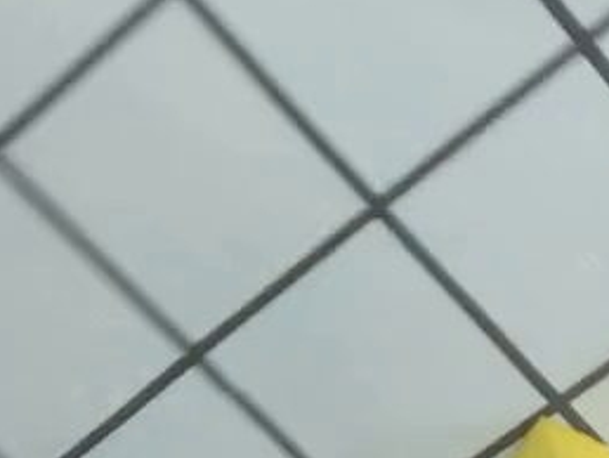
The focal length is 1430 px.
The point at x=532, y=180 appears at a camera distance of 22.7 centimeters.
The distance from the camera to the point at x=24, y=383 is 24.0 centimeters.
From the viewpoint of this photo, the point at x=147, y=201 is 22.9 centimeters away.
The point at x=114, y=265 appears at a camera distance of 23.3 centimeters.
In camera coordinates, the point at x=67, y=142 has a depth of 22.7 centimeters.
Looking through the camera, the point at x=456, y=121 is about 22.4 centimeters away.
Judging by eye, the point at x=338, y=388 is 23.9 centimeters from the camera.
